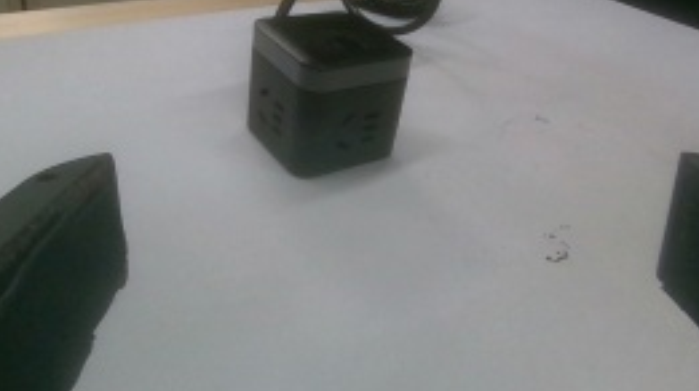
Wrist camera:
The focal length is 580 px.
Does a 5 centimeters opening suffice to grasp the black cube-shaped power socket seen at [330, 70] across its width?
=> nope
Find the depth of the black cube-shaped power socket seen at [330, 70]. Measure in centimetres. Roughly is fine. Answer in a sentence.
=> The camera's distance to the black cube-shaped power socket seen at [330, 70] comes out to 24 centimeters.
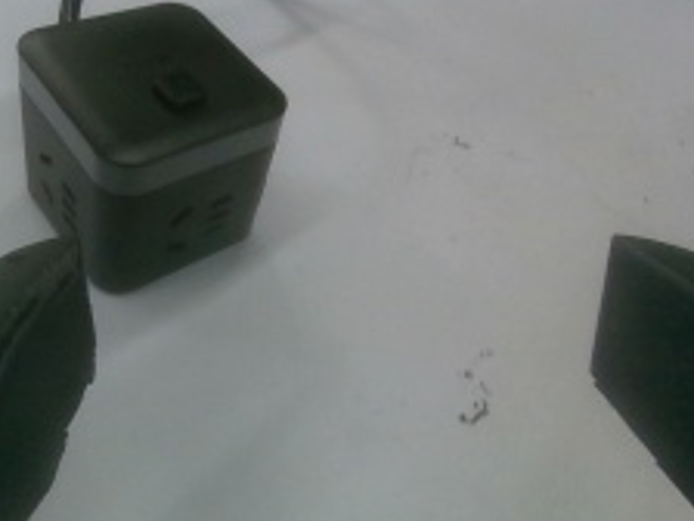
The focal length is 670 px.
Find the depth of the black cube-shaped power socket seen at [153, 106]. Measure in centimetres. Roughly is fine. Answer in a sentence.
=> The camera's distance to the black cube-shaped power socket seen at [153, 106] comes out to 18 centimeters.
